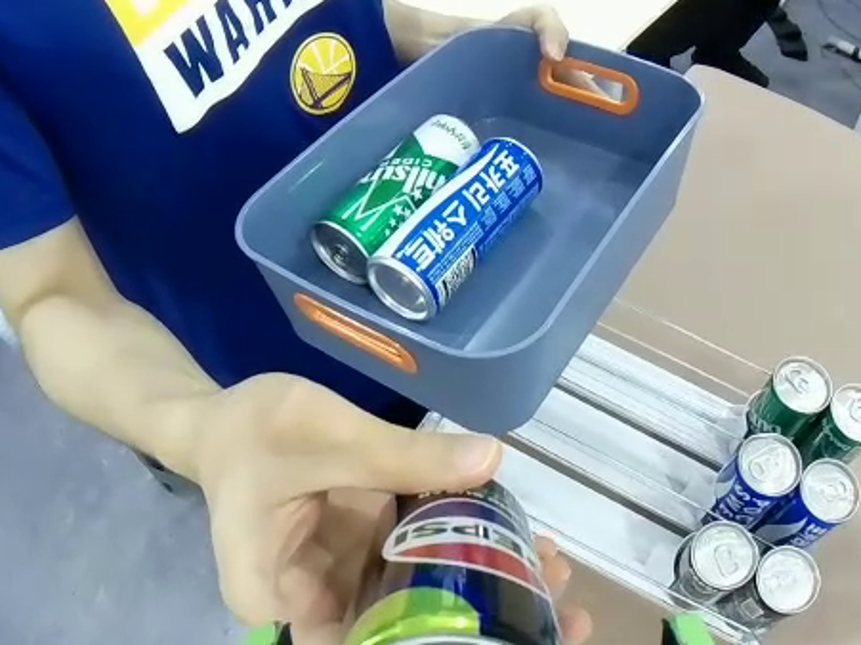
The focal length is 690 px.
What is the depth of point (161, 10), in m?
0.344
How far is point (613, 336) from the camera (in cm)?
70.1
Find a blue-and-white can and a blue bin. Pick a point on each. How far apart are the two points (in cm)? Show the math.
Blue-and-white can: at (428, 258), depth: about 38.5 cm
Blue bin: at (483, 363), depth: about 32.0 cm
Difference across the image: about 7.3 cm
Depth difference = 38.5 - 32.0 = 6.5 cm
Straight-line distance = sqrt(difference across the image^2 + depth difference^2) = sqrt(7.3^2 + 6.5^2) = 9.8 cm
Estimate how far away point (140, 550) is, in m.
1.545
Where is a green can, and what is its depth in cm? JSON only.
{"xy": [415, 168], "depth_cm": 42.2}
